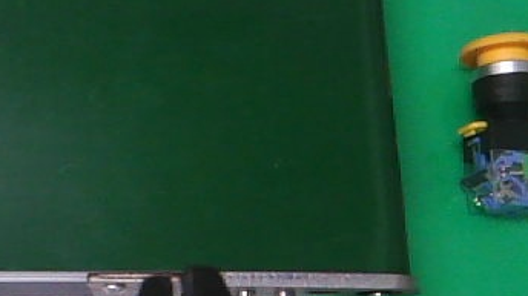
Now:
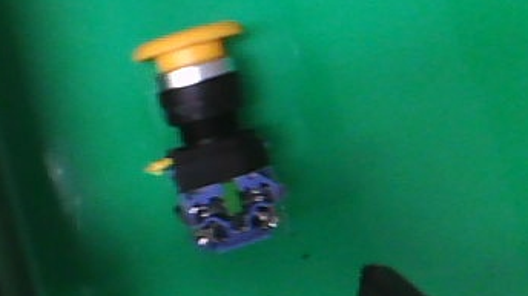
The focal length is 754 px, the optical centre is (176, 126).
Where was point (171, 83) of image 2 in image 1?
[490, 71]
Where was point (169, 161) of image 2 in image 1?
[483, 124]
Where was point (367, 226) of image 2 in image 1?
out of view
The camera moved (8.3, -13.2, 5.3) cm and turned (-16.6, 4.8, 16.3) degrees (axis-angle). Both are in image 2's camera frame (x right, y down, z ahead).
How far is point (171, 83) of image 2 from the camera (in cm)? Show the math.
Same point in image 1: (490, 71)
Lens distortion: small
Corrected for the turn = (490, 71) rotated by (16.6, -4.8, -16.3) degrees = (380, -236)
Shift in y = -236 − 83 = -319 px
Pixels from centre = -236 − 126 = -362 px
Depth = (focal length × move down − pixels from centre × move ahead) / shift = (754 × (-13.2) − (-362) × 5.3) / (-319) = (-9952.8 − (-1918.6)) / (-319) = -8034.2 / (-319) = 25.2 cm
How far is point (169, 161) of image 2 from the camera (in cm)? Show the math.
Same point in image 1: (483, 124)
Lens distortion: small
Corrected for the turn = (483, 124) rotated by (16.6, -4.8, -16.3) degrees = (383, -177)
Shift in y = -177 − 161 = -338 px
Pixels from centre = -177 − 126 = -303 px
Depth = (focal length × move down − pixels from centre × move ahead) / shift = (754 × (-13.2) − (-303) × 5.3) / (-338) = (-9952.8 − (-1605.9)) / (-338) = -8346.9 / (-338) = 24.7 cm
